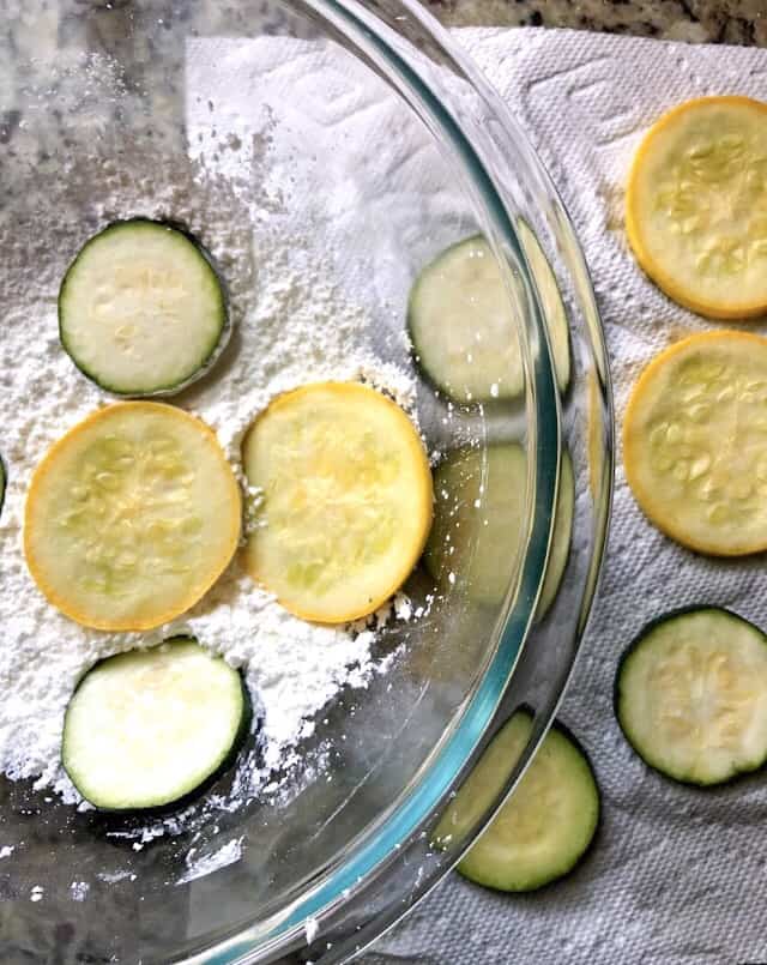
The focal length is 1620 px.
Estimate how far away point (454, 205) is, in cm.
37.6
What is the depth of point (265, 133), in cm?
39.4
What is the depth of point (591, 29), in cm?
41.8
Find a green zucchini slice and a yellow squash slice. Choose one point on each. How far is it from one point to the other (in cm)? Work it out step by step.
Green zucchini slice: pixel (152, 725), depth ≈ 39.2 cm
Yellow squash slice: pixel (336, 500), depth ≈ 38.7 cm
Difference in the image plane ≈ 7.0 cm
Depth difference = 39.2 - 38.7 = 0.5 cm
Distance = √(difference in the image plane² + depth difference²) = √(7.0² + 0.5²) = 7.0 cm
